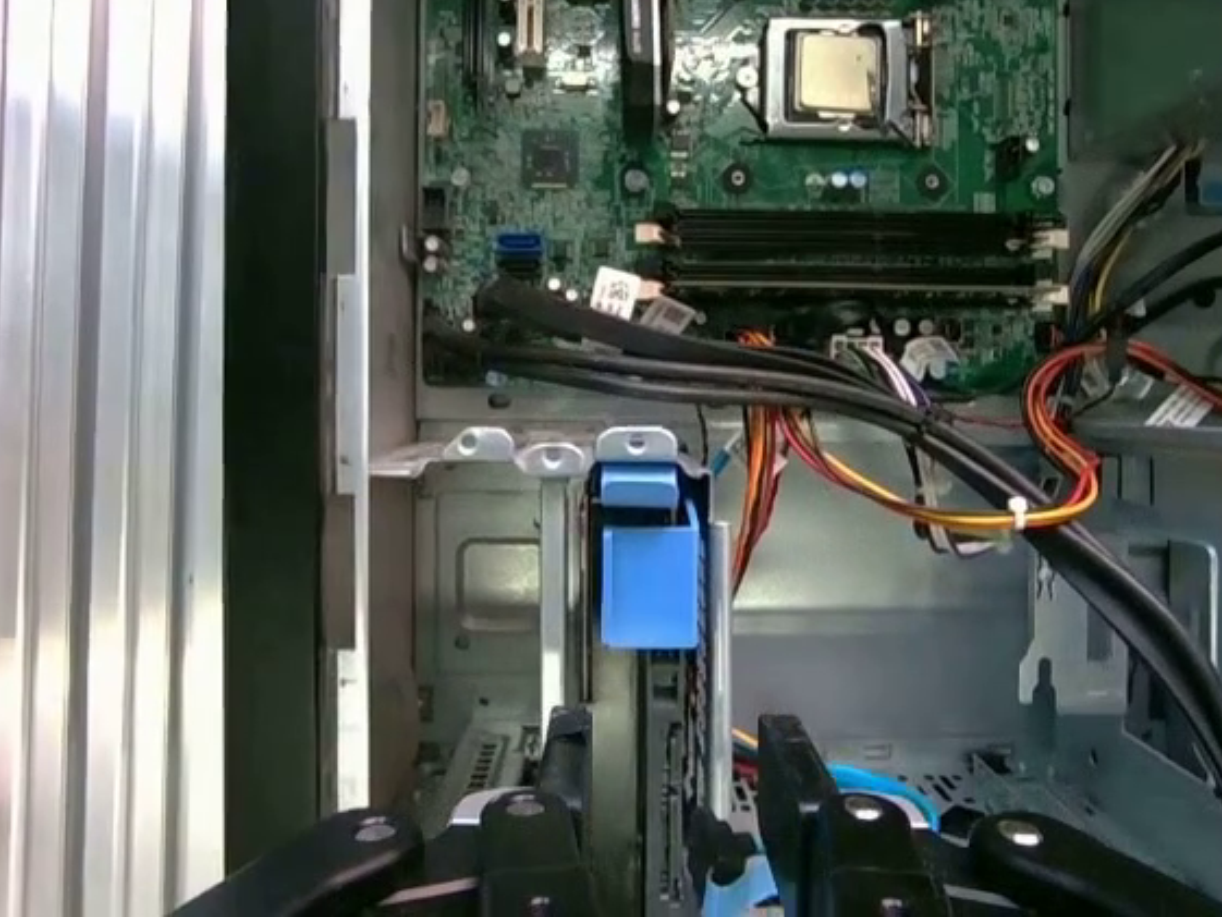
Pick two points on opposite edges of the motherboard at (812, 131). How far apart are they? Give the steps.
Actual span ~ 24.6 cm
Edge pixels: (423, 131), (1057, 131)
Span in the image = 1057 - 423 = 634 px
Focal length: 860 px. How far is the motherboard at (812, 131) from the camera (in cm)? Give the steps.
Distance = focal length * actual span / span in the image = 860 * 24.6 / 634 = 33.4 cm
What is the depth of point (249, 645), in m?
0.17
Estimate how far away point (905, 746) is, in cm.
34.9
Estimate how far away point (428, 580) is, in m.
0.34
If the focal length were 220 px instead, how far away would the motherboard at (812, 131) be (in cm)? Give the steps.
Distance = focal length * actual span / span in the image = 220 * 24.6 / 634 = 8.5 cm
